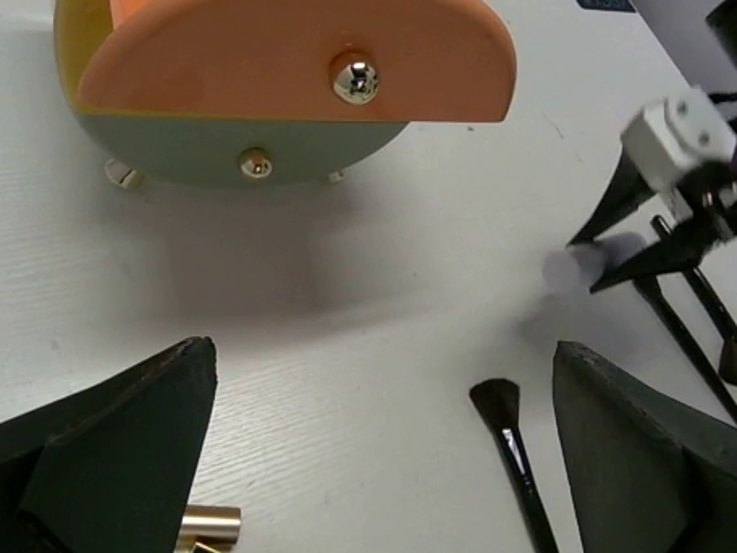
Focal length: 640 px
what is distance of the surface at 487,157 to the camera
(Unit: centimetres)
approx. 60.2 centimetres
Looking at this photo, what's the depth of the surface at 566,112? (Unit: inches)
approx. 26.9 inches
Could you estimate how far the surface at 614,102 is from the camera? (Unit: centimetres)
approx. 72.6 centimetres
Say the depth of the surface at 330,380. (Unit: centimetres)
approx. 43.9 centimetres
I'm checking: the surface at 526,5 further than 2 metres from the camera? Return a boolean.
false
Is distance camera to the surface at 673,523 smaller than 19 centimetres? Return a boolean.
true
